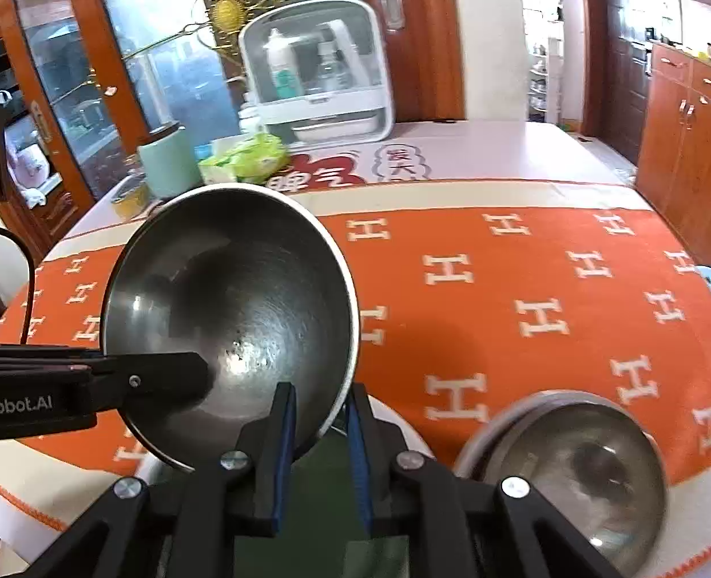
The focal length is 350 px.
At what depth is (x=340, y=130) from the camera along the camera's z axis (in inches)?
24.38

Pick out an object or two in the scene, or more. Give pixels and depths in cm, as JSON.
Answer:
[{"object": "green tissue pack", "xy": [244, 157], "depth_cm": 53.5}, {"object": "orange cloth", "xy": [519, 308], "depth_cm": 30.5}, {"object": "white box", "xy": [318, 74], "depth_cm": 56.9}, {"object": "mint green container", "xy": [170, 162], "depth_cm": 55.2}]

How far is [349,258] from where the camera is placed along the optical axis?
1.271 feet

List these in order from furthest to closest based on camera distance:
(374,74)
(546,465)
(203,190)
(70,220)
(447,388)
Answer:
(70,220)
(374,74)
(447,388)
(546,465)
(203,190)

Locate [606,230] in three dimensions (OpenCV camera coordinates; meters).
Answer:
(0.335, -0.079, 0.373)

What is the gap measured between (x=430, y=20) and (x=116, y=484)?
2.679ft

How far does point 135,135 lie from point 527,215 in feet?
3.01

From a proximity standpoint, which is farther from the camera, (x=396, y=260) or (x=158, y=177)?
(x=158, y=177)

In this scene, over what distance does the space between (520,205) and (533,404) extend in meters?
0.32

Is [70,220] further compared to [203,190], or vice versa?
[70,220]

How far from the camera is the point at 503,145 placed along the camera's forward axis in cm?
58.6

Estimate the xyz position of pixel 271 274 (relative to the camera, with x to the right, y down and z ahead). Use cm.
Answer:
(-3.5, -0.6, 14.5)

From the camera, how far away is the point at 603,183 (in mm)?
458

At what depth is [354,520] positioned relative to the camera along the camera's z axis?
0.18 meters

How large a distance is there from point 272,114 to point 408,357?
1.734ft

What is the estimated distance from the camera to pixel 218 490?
6.2 centimetres

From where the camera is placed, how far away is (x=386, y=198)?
0.47 meters

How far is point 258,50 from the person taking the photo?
0.52 metres
